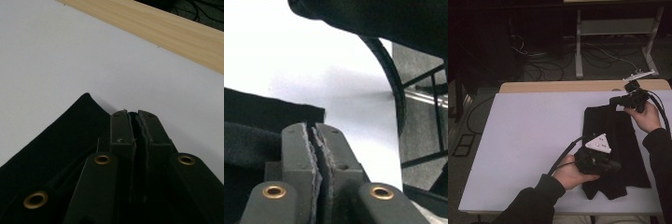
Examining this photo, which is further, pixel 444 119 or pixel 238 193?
pixel 444 119

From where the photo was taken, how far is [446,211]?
42.6 centimetres

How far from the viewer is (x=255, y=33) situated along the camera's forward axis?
300mm

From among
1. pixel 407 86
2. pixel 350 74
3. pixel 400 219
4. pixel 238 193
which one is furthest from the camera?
pixel 407 86

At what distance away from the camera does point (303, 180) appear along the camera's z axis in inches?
3.20

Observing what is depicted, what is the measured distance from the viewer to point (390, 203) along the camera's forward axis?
0.234 ft

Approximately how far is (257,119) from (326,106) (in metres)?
0.068

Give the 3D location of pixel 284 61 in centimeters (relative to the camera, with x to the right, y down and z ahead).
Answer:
(-5.3, -5.1, 28.3)

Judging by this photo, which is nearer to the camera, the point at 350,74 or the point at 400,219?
the point at 400,219

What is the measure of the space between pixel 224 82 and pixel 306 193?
19.3 centimetres

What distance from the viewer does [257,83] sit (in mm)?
254

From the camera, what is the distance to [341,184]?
3.27 inches

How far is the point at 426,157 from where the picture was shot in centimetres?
98.4

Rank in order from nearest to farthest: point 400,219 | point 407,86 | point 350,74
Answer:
point 400,219 < point 350,74 < point 407,86

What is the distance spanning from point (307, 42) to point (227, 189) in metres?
0.192

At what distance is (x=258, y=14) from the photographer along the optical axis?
1.052 feet

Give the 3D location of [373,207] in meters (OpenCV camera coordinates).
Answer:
(0.009, 0.023, 0.069)

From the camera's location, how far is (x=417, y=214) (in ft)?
0.223

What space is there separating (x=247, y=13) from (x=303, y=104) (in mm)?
149

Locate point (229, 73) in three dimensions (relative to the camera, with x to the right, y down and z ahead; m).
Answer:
(-0.099, -0.037, 0.253)

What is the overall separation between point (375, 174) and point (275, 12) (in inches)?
8.82

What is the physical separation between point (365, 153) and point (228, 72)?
0.473 feet

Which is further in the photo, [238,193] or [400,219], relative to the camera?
[238,193]
